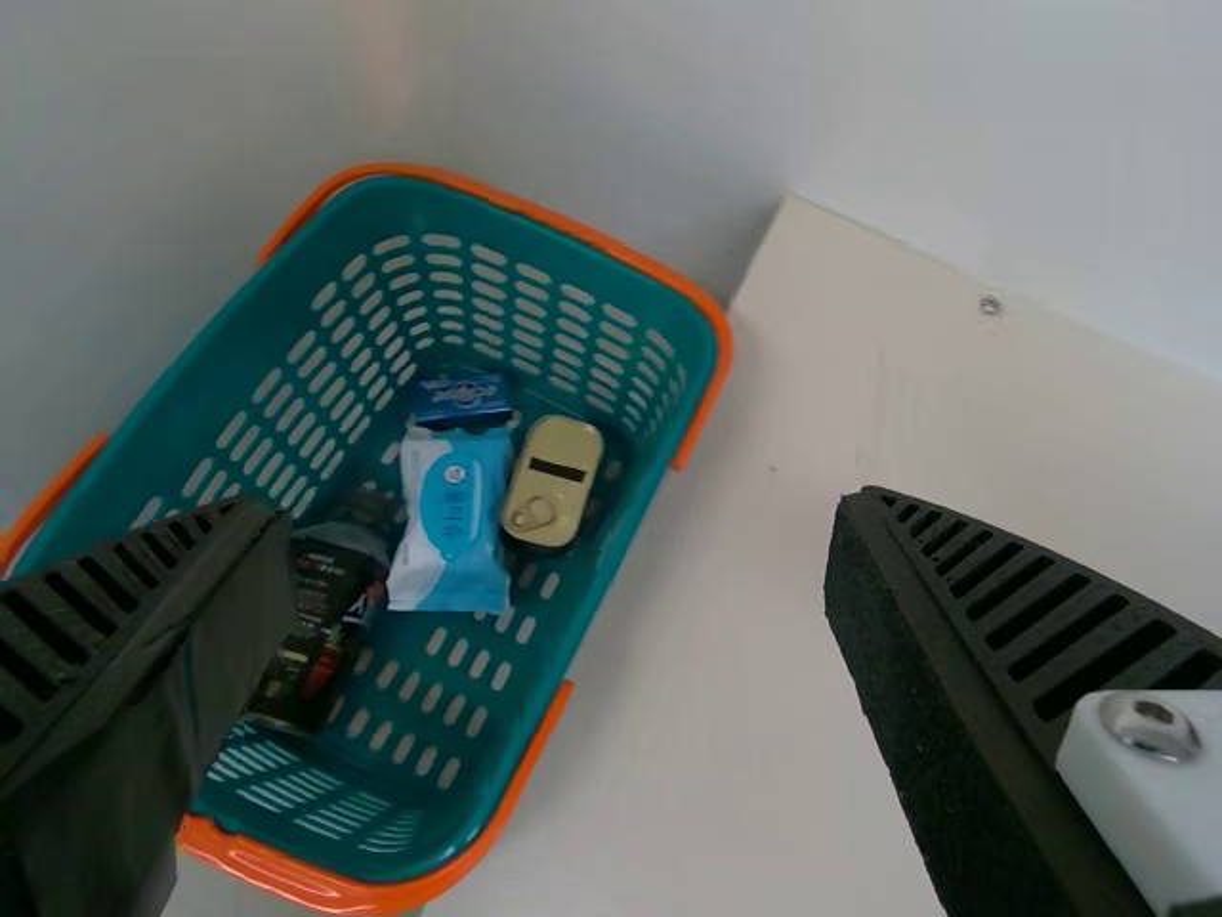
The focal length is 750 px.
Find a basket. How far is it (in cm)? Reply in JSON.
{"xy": [405, 272], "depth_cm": 53.2}
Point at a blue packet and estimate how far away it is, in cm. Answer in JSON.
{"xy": [447, 568], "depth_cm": 51.2}
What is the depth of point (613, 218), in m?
0.66
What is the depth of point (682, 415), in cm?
41.1
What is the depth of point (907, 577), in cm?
9.4
